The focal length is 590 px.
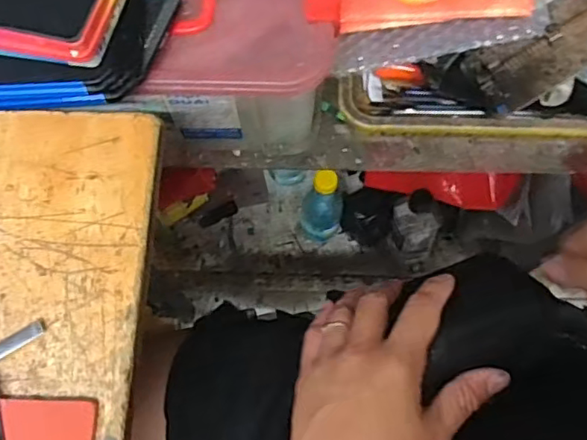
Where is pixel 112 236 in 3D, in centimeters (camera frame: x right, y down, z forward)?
(-11.0, 1.0, 35.6)

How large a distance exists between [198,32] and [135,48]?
0.177 feet

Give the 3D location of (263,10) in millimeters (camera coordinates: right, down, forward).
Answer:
(-23, -158, 440)

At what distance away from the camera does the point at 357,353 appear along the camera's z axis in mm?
381

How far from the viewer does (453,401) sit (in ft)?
1.226

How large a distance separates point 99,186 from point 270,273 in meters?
0.600

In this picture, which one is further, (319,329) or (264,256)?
(264,256)

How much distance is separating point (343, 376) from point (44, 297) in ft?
0.610

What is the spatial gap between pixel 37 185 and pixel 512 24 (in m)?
0.368

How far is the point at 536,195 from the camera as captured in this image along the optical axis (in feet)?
2.655

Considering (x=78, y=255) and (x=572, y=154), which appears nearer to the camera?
(x=78, y=255)

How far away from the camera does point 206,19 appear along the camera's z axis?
435 millimetres

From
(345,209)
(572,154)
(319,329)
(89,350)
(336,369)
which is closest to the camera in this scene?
(89,350)

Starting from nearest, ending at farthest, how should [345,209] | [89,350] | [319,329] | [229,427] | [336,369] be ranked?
[89,350], [336,369], [319,329], [229,427], [345,209]

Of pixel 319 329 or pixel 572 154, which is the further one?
pixel 572 154

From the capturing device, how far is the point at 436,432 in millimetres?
360

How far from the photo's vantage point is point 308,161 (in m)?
0.567

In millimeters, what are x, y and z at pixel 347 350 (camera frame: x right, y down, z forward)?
(34, 84, 388)

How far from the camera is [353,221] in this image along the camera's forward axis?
901mm

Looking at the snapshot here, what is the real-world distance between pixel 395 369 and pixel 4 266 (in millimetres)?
242

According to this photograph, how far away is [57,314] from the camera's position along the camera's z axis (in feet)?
1.123

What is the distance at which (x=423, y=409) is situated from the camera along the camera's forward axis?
1.209 ft

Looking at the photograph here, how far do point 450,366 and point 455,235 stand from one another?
0.584 m
